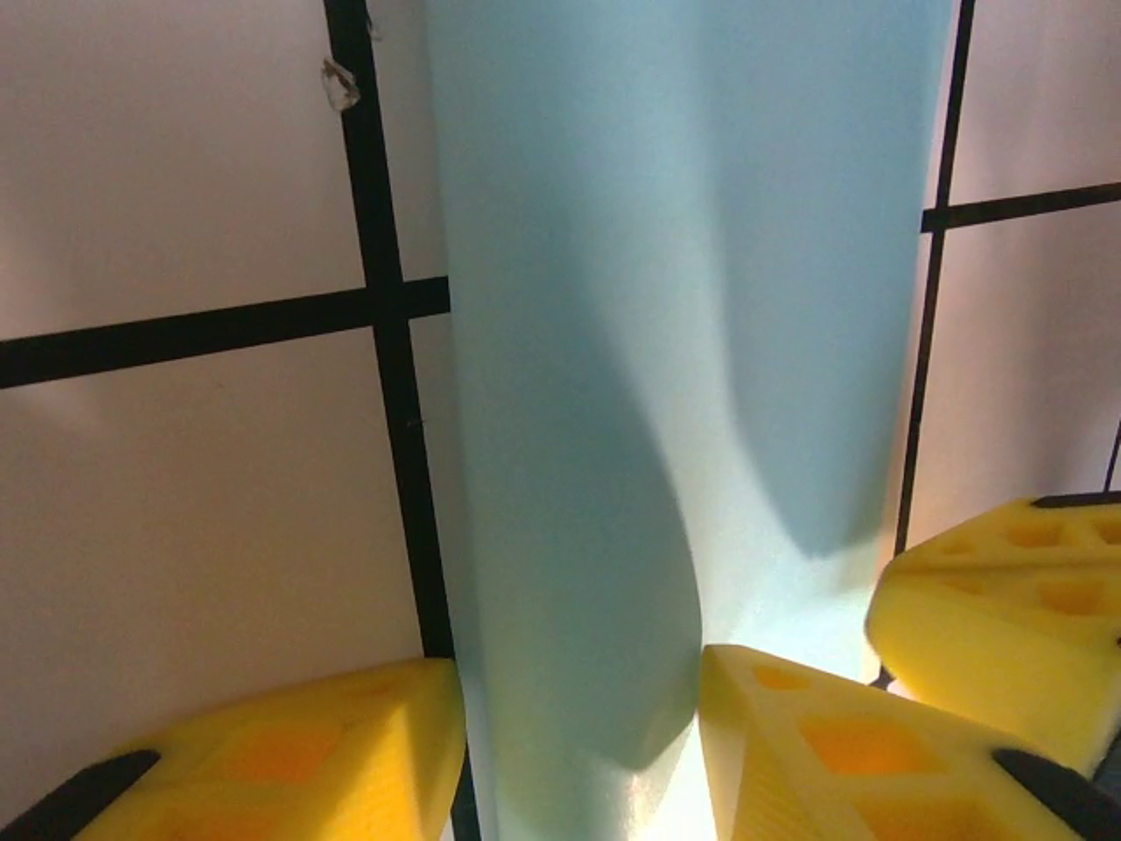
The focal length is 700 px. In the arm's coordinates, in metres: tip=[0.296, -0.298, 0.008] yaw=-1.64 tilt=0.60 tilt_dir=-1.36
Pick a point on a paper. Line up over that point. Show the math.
Paper: pixel (683, 316)
Going straight down, the gripper lands at: (560, 669)
Error right in the image: about 0.022 m
Error up in the image: about 0.047 m
Image right, in the arm's axes = (cos(yaw), sin(yaw)) = (cos(-1.64), sin(-1.64)) = (-0.069, -0.998)
Image up, in the arm's axes = (-sin(yaw), cos(yaw)) = (0.998, -0.069)
Move = error right * image right + error up * image up = 0.022 * (-0.069, -0.998) + 0.047 * (0.998, -0.069) = (0.045, -0.025) m
Target = tip + move = (0.296, -0.298) + (0.045, -0.025) = (0.341, -0.323) m
Distance to move = sqrt(0.045^2 + (-0.025)^2) = 0.051 m
Lined up already (within 0.02 m)? 0.051 >= 0.02, so no
